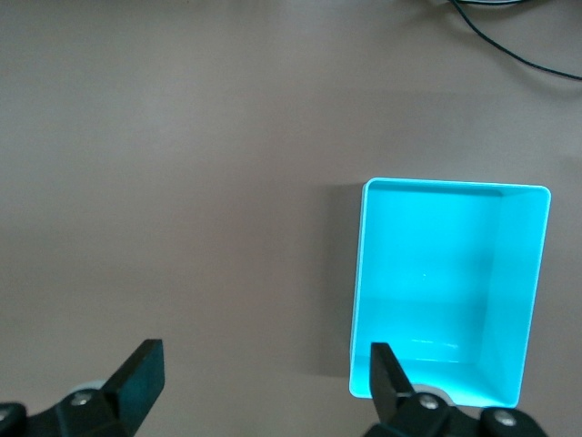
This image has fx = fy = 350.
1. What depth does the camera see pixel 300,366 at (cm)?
62.0 cm.
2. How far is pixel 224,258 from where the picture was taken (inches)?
23.6 in.
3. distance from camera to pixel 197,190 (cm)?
58.5 cm.
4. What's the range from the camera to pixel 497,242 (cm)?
56.7 cm.
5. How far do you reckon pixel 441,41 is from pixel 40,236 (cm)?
73.8 cm.
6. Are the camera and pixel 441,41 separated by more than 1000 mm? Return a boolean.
False
